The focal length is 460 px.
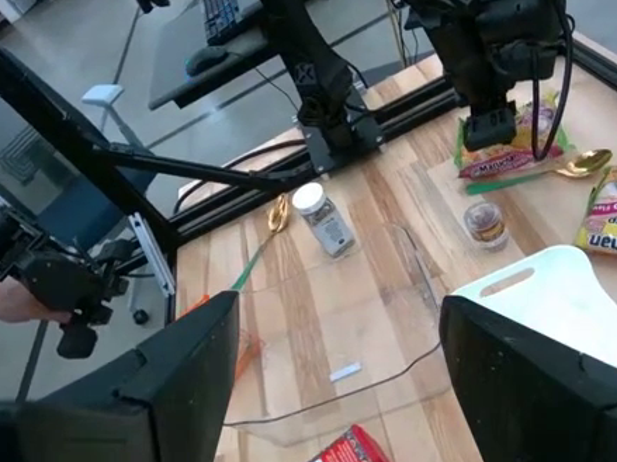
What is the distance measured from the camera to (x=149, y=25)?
4.444m

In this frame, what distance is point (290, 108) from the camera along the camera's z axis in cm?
265.1

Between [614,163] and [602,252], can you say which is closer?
[602,252]

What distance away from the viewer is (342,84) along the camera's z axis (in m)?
0.692

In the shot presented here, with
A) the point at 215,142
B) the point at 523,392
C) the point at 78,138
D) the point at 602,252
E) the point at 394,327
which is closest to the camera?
the point at 523,392

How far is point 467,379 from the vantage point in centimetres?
9.1

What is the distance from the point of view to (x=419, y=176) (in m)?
0.694

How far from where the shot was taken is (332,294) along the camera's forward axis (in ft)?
2.045

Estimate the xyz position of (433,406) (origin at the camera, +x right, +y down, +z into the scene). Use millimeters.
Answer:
(129, 182, 474)

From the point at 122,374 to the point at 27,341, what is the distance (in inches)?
109.42

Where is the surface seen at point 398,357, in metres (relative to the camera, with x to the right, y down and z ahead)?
(0.103, 0.145, 0.525)

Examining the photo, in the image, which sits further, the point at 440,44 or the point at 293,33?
the point at 293,33

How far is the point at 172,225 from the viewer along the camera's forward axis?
33.01 inches

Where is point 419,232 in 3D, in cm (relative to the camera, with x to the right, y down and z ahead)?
(15.0, 0.2, 62.6)

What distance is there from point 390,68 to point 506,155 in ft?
6.275

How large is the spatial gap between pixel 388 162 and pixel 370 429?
1.366 ft

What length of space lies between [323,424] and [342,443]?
9.1 centimetres

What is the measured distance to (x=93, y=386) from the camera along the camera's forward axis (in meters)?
0.062

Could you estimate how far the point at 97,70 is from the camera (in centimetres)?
394.1

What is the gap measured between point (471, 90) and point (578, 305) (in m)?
0.261

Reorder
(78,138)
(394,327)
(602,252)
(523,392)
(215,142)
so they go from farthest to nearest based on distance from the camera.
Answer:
(215,142), (78,138), (394,327), (602,252), (523,392)

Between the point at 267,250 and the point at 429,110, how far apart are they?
1.160 ft

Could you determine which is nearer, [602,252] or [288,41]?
[602,252]
